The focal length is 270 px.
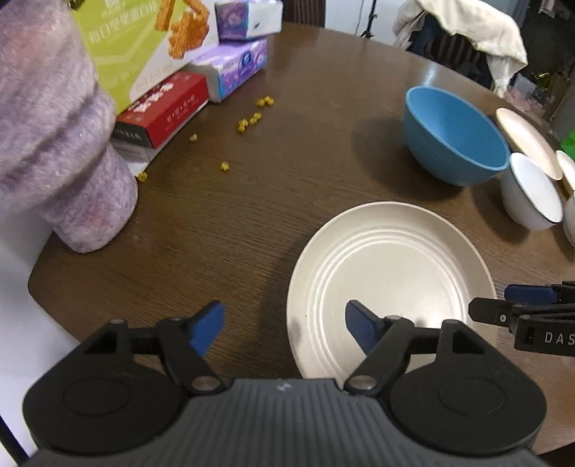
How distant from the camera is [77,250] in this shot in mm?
218

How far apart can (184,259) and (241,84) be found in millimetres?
300

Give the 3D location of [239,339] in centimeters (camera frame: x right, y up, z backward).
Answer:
(-3.7, -8.2, -20.5)

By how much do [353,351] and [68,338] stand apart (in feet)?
0.886

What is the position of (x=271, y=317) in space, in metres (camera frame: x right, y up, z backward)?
(-0.012, -0.064, -0.215)

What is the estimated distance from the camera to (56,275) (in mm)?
215

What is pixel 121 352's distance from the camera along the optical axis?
67 millimetres

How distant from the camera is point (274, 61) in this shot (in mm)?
422

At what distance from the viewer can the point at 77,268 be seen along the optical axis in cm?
22.1

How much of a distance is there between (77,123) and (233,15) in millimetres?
283

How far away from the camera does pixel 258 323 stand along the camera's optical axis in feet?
0.695

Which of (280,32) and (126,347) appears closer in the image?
(126,347)

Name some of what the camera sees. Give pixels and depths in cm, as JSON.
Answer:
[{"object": "cream plate", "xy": [390, 284], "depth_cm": 22.4}]

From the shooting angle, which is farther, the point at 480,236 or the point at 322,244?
the point at 480,236

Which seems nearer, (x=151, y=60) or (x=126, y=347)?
(x=126, y=347)

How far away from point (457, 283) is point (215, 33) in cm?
44.3

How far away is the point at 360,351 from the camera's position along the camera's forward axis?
0.649 feet

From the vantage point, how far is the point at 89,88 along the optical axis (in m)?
0.130
